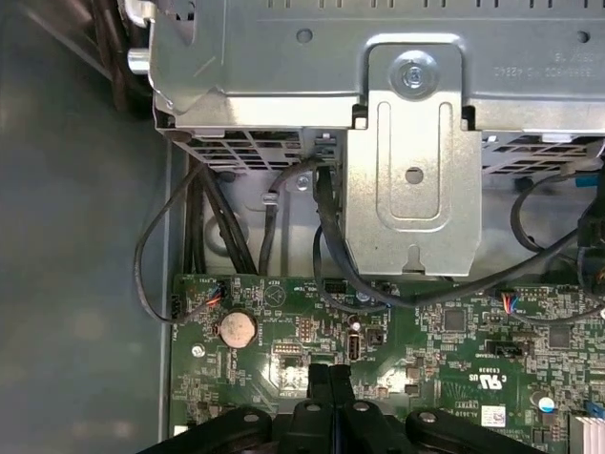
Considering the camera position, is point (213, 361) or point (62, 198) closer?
point (62, 198)

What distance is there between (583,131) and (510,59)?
0.124 ft

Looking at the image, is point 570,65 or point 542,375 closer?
point 570,65

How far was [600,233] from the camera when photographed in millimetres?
158

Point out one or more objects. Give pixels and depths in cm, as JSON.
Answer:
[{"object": "metal drive cage", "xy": [408, 159], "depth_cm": 13.6}, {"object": "coin battery", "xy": [238, 327], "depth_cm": 21.2}]

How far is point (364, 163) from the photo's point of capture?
0.450 feet

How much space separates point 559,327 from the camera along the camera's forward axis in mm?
210

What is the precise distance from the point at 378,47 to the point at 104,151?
114mm

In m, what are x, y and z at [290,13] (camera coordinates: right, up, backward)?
(-0.004, 0.079, -0.140)

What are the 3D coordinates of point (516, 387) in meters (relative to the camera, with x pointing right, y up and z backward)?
(0.120, -0.090, -0.210)

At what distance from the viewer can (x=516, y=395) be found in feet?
0.689

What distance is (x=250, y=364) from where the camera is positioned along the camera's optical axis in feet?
0.712

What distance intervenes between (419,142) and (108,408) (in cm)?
16.5

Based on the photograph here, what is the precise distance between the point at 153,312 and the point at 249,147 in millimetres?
94

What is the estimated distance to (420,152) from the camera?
0.447 ft

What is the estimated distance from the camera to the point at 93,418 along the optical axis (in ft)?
0.476

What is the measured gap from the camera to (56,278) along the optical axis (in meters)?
0.120

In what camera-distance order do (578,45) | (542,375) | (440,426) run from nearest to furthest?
(440,426), (578,45), (542,375)
